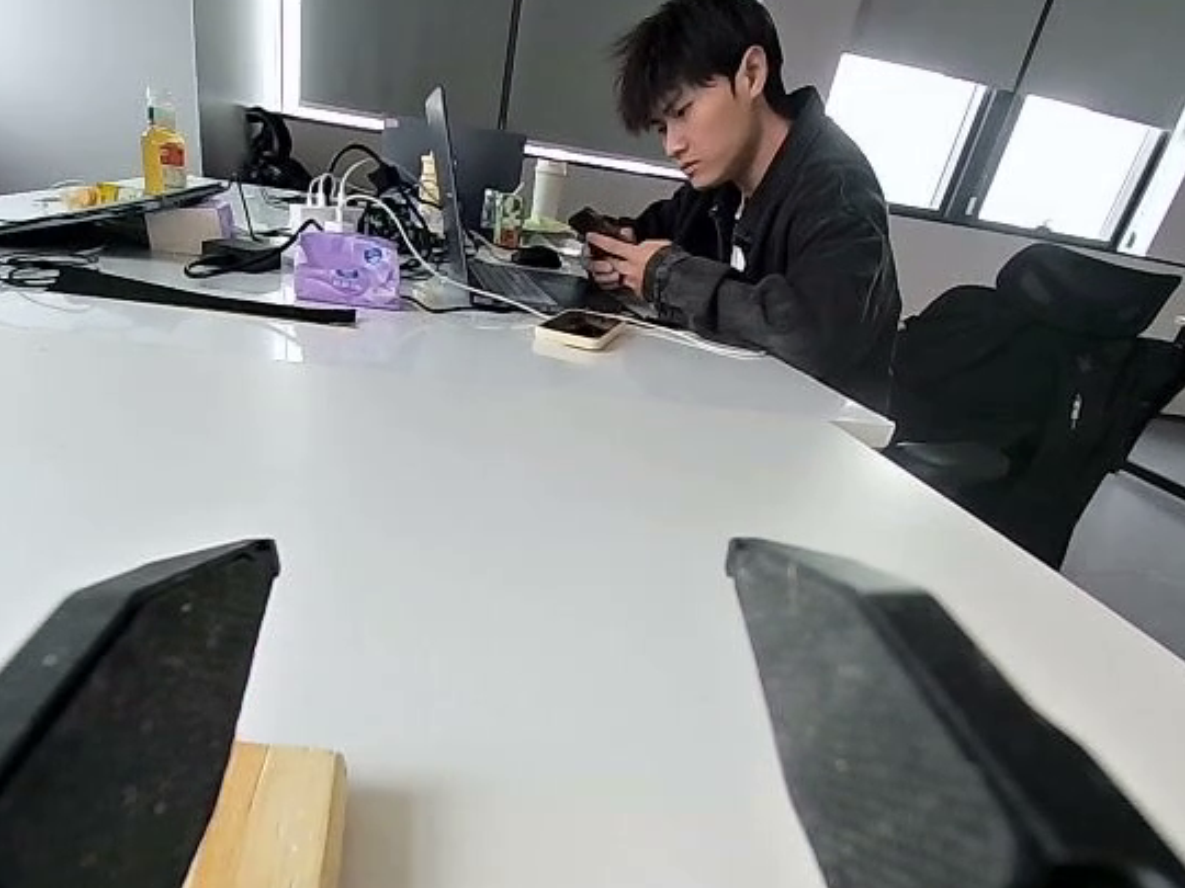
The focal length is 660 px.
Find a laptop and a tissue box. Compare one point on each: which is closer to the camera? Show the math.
Laptop: pixel (551, 292), depth ≈ 90.5 cm
Tissue box: pixel (343, 266), depth ≈ 72.4 cm
Comparison: 72.4 < 90.5
Closer to the camera: tissue box
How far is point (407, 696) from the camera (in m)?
0.23
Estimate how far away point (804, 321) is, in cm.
80.9
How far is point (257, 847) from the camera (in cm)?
15.0
